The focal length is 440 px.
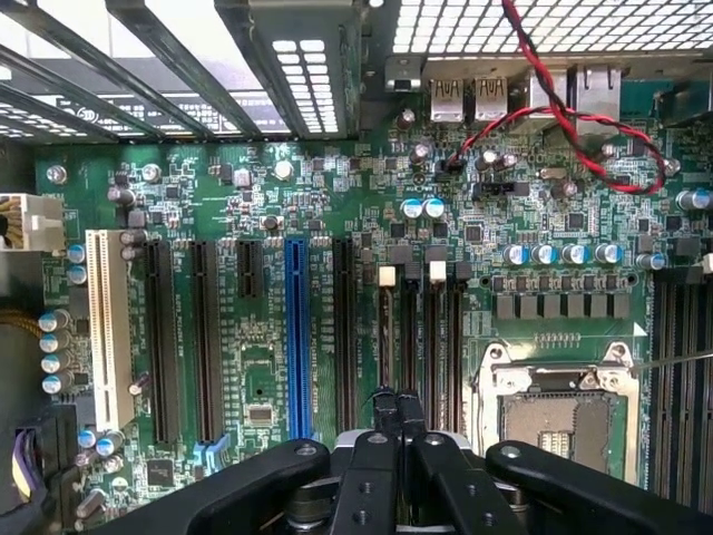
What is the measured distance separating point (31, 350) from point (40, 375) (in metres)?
0.012

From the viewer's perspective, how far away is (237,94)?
135 mm

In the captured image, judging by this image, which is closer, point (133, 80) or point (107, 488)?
point (133, 80)

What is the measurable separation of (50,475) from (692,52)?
0.970 feet

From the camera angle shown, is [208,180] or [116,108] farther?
[208,180]

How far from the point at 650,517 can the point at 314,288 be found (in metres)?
0.142

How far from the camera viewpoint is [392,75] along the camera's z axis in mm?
161

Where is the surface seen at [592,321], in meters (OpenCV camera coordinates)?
(0.106, 0.022, 0.196)

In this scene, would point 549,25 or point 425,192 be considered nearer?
point 549,25

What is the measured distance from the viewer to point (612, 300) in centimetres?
19.2

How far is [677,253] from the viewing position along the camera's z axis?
0.616 ft

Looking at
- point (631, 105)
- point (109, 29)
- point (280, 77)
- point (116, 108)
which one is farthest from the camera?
point (631, 105)

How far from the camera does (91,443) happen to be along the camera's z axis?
191mm

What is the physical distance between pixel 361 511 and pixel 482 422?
13.7 cm

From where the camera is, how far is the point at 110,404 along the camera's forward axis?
0.603ft

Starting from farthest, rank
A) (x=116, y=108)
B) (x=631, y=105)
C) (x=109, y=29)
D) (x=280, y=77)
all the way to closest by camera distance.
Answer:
(x=631, y=105), (x=116, y=108), (x=280, y=77), (x=109, y=29)

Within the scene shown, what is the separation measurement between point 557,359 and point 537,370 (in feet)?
0.043

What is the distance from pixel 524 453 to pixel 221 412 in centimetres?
14.0

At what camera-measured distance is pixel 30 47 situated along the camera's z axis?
0.100m

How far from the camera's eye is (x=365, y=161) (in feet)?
0.627

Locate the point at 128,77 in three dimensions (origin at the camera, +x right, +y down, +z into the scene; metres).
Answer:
(-0.062, -0.054, 0.119)

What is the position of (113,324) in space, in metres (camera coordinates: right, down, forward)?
(-0.102, 0.022, 0.182)

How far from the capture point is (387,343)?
19.4cm
